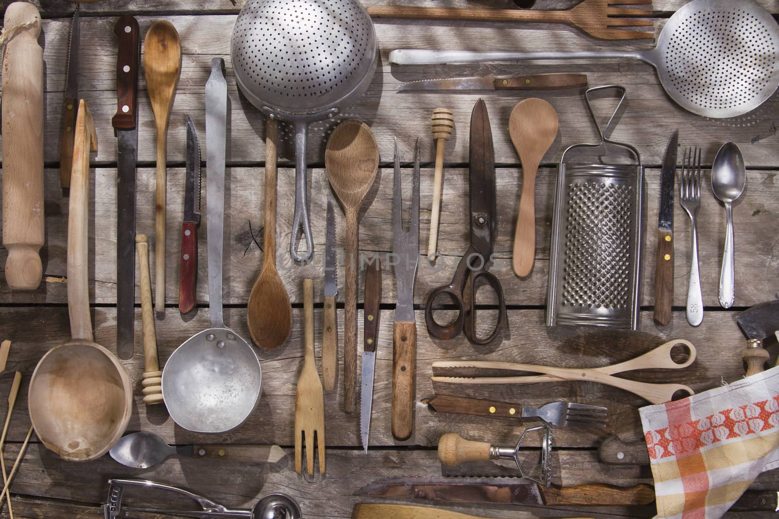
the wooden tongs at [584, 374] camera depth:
84.6 cm
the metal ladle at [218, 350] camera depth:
84.9 cm
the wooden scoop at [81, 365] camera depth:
84.8 cm
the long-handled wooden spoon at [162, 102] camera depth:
86.5 cm
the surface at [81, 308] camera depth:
83.9 cm
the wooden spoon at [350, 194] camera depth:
85.0 cm
